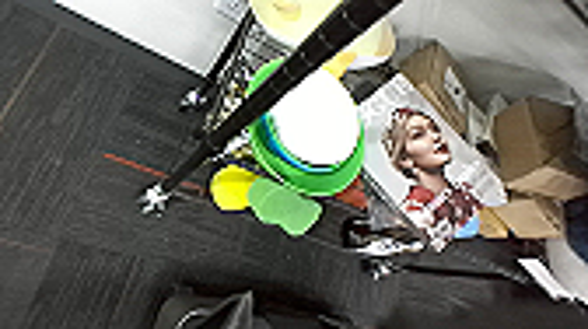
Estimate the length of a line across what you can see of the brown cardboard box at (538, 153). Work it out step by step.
Physical size: about 19.1 cm
Endpoints: (528, 98), (546, 194)
Apparent size = sqrt((546 - 528)^2 + (194 - 98)^2) = 98 px
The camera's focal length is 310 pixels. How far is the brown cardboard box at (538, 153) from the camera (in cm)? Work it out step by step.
Distance = focal length * physical size / apparent size = 310 * 19.1 / 98 = 60.4 cm
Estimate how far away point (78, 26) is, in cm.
89.7
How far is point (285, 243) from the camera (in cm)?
112.2
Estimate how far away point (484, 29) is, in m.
0.630
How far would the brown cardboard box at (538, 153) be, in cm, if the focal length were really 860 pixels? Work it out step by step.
Distance = focal length * physical size / apparent size = 860 * 19.1 / 98 = 167.6 cm
